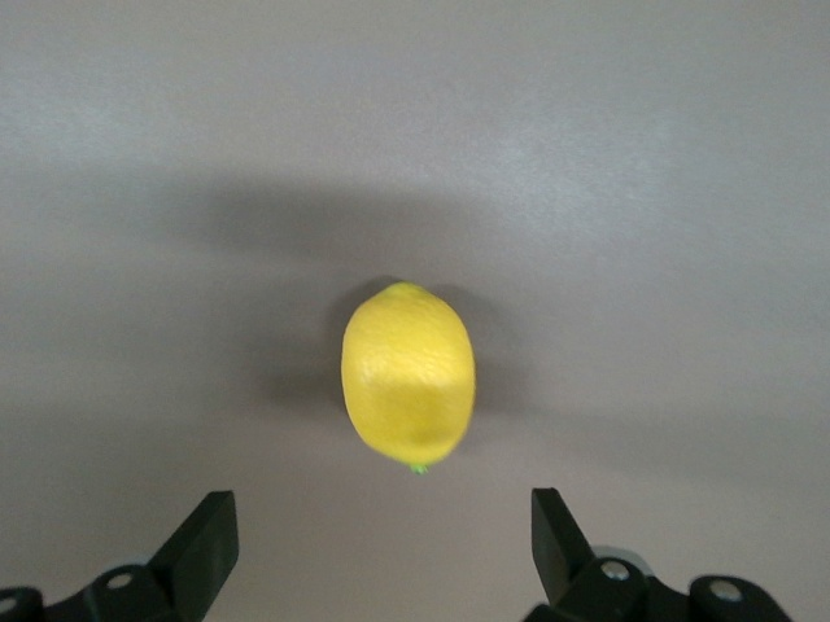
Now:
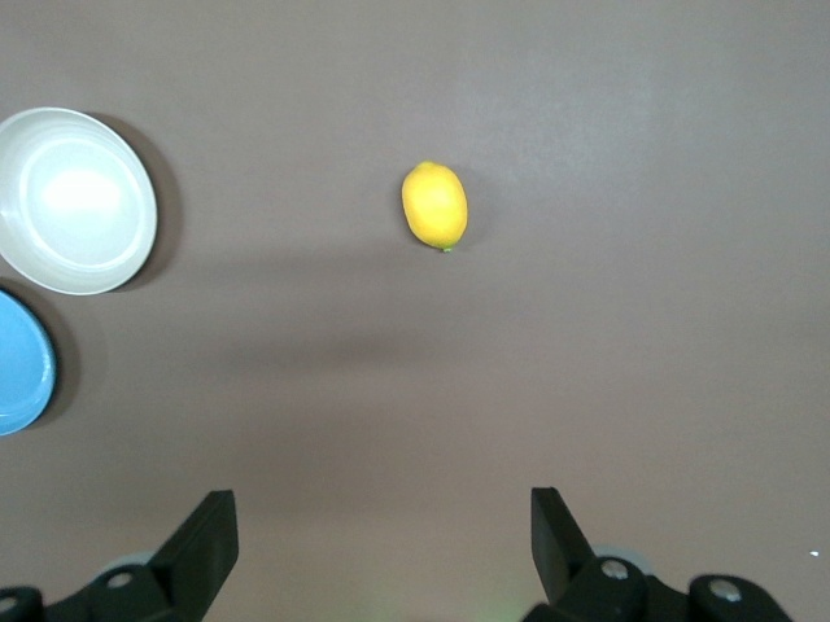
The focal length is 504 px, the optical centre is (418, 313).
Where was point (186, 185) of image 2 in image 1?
out of view
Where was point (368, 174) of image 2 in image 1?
[288, 283]
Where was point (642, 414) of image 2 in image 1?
out of view
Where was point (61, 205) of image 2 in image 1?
out of view
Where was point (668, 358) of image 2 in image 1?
out of view
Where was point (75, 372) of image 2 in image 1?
out of view
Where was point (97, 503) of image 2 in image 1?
out of view
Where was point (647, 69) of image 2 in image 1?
out of view
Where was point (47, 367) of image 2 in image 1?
out of view
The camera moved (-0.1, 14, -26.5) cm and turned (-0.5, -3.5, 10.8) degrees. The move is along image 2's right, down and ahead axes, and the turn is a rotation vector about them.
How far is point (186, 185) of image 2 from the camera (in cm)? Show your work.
Match in image 1: out of view, so can't triangulate
Depth ≈ 54.2 cm
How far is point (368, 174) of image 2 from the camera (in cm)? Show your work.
Match in image 1: (288, 283)
Lens distortion: small
Corrected for the turn = (288, 283) rotated by (0.5, 3.5, -10.8) degrees = (316, 301)
Shift in y = 301 − 174 = 127 px
Pixels from centre = 301 − 313 = -12 px
Depth = (focal length × move down − pixels from centre × move ahead) / shift = (504 × 14 − (-12) × (-26.5)) / 127 = (7056 − 318) / 127 = 6738 / 127 = 53.1 cm
